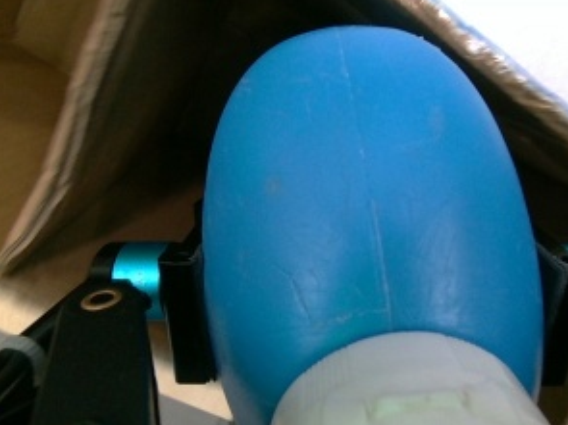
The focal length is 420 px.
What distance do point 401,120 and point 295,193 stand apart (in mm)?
24

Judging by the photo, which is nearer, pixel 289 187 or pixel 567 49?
pixel 289 187

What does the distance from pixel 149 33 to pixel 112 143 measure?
3.1cm

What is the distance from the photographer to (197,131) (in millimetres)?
246

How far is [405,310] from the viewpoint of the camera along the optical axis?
0.066 m

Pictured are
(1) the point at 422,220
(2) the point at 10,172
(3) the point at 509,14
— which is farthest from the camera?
(3) the point at 509,14

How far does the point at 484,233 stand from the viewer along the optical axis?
7.0cm

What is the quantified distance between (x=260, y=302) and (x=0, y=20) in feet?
0.728

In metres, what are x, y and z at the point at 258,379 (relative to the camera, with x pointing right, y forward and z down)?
(-0.004, 0.071, 0.028)

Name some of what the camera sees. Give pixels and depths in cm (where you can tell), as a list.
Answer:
- smooth blue bottle [364,220]: 7.1 cm
- brown cardboard inner walls [56,137]

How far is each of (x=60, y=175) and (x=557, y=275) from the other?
0.337 ft

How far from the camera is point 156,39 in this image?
111 mm

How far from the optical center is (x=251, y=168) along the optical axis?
7.9 centimetres

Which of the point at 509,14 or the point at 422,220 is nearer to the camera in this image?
the point at 422,220

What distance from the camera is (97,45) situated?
79 mm

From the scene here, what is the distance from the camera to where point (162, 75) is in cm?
14.1

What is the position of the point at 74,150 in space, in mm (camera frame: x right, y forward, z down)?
(-42, 87, -12)

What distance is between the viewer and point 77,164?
9.2 centimetres
